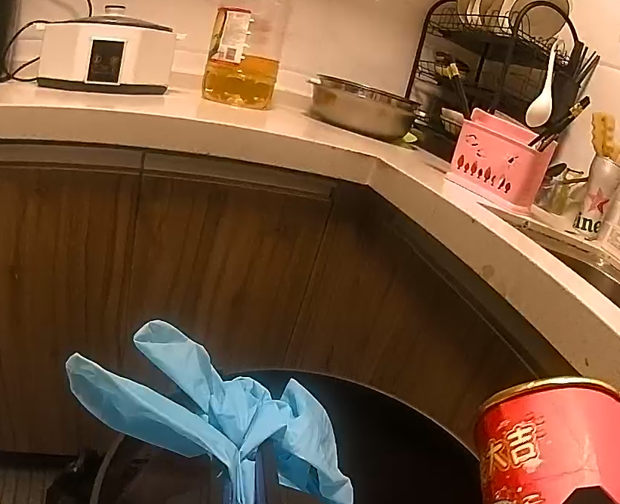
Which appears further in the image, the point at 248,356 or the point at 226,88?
the point at 226,88

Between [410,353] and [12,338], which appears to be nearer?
[410,353]

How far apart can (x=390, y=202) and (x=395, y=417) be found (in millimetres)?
404

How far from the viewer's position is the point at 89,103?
1.959 feet

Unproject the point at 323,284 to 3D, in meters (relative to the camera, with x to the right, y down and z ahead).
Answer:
(0.023, 0.054, 0.789)

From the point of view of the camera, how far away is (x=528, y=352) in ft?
1.357

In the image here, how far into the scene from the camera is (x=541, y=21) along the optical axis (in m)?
0.899

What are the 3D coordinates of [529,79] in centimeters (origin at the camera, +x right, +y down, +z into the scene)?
(54.9, -44.6, 101.7)

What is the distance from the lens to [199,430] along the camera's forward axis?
0.348 ft

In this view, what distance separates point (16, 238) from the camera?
598 mm

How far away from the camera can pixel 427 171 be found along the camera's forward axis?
747mm

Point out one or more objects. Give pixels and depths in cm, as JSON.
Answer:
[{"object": "cup", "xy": [553, 493], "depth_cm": 11.6}, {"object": "round black trash bin", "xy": [406, 455], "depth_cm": 28.2}, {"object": "curved counter", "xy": [474, 213], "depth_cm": 50.9}, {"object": "oil bottle", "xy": [248, 43], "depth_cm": 90.1}, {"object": "crumpled blue glove", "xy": [225, 413], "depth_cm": 11.2}]

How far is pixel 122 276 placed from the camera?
0.680m

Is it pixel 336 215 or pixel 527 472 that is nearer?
pixel 527 472

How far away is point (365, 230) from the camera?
0.750 m

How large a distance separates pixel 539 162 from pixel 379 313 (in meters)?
0.358

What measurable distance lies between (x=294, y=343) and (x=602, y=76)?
3.123 ft

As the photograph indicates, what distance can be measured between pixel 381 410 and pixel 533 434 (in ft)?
0.529
